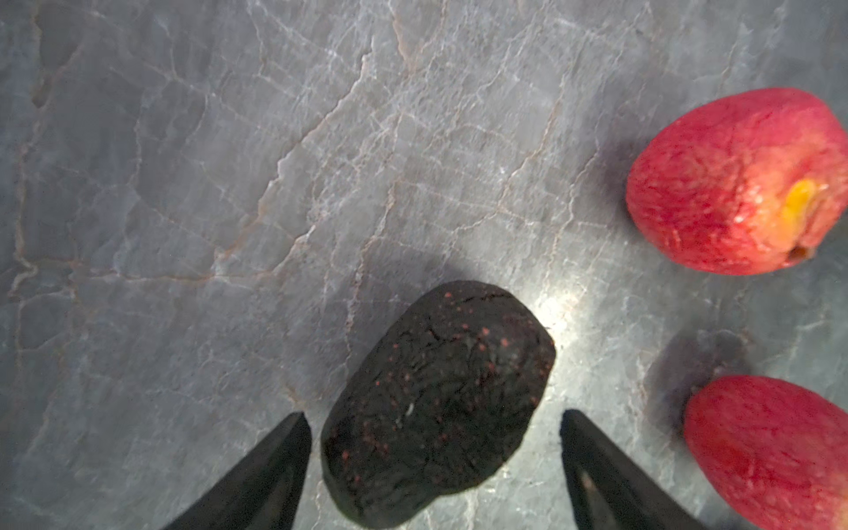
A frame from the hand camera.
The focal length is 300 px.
Would a gripper entering from the right border of the photo reach the red apple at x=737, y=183 sooner than one entering from the left border?
Answer: Yes.
Is the gripper's left side, from the camera's view, the side facing the red apple?
Answer: No.
After a quarter turn clockwise of the image, which of the red apple or the black avocado lies closer to the right edge?
Answer: The red apple.
